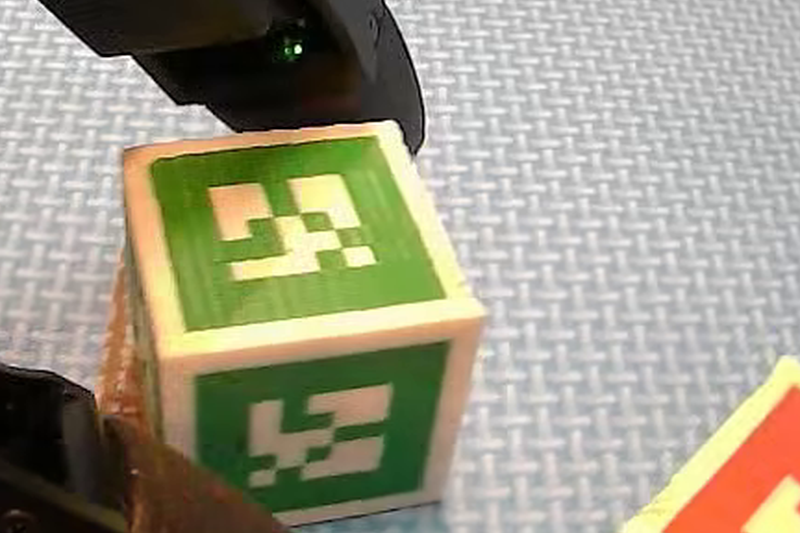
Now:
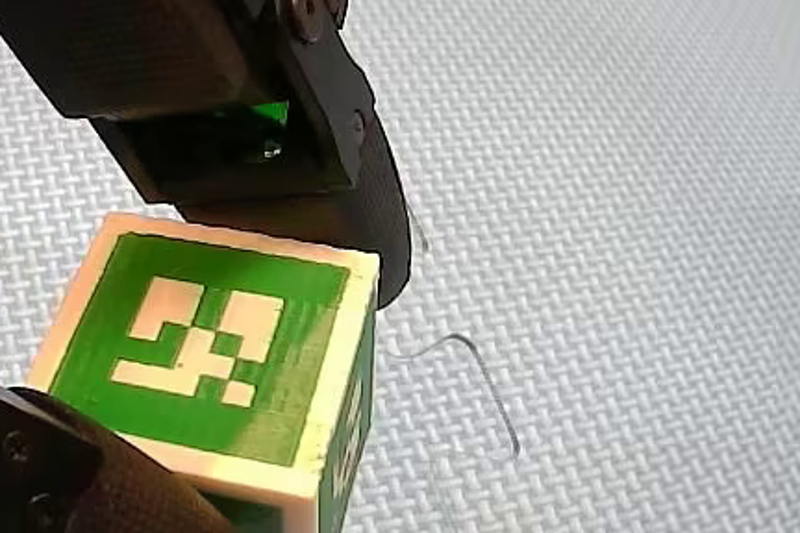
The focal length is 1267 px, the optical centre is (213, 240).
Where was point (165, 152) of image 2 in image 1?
moved
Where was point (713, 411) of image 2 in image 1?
out of view
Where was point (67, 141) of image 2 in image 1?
[579, 8]
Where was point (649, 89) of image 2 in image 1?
out of view
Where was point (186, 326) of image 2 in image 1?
moved
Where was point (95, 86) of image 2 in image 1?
moved
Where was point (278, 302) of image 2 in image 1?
moved
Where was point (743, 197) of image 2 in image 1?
out of view
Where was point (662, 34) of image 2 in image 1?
out of view
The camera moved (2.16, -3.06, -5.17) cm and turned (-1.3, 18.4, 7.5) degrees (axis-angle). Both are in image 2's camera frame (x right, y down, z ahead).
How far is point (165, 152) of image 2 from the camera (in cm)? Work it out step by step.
Same point in image 1: it moved, so can't triangulate
Depth ≈ 14.3 cm
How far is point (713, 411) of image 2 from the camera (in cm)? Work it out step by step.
Same point in image 1: out of view, so can't triangulate
Depth ≈ 24.6 cm
